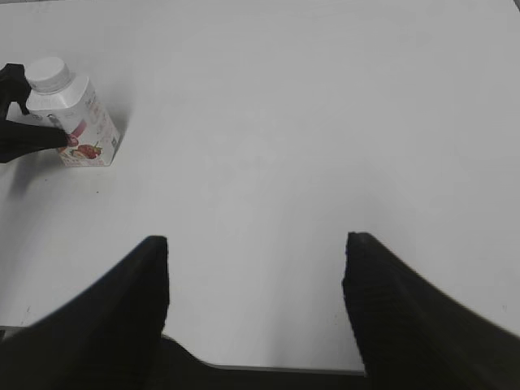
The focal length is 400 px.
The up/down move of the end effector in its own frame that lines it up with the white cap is 0.3 inches up.
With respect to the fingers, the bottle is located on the left.
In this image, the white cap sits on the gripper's left.
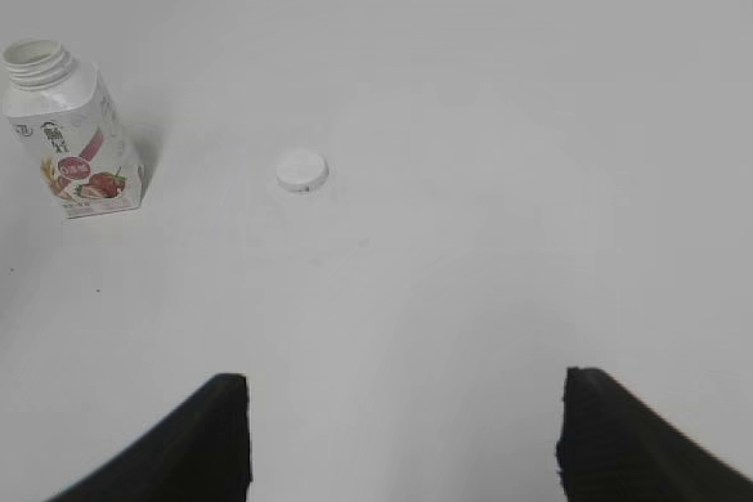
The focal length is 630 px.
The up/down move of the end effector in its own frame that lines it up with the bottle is 0.5 inches up.
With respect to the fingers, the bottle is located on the left.
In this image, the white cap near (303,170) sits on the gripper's left.
